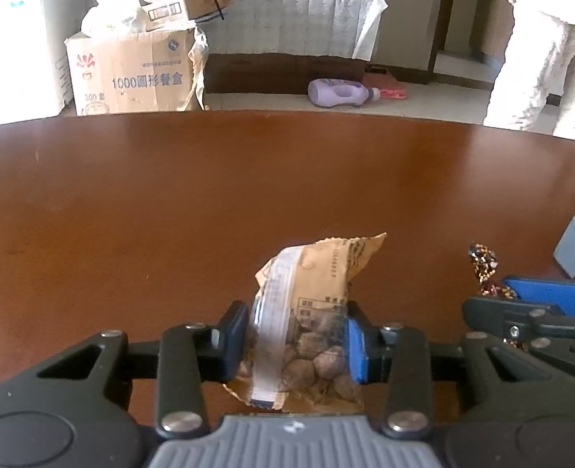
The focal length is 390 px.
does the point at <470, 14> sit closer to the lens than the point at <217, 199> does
no
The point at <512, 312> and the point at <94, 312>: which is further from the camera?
point at <94, 312>
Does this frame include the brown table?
yes
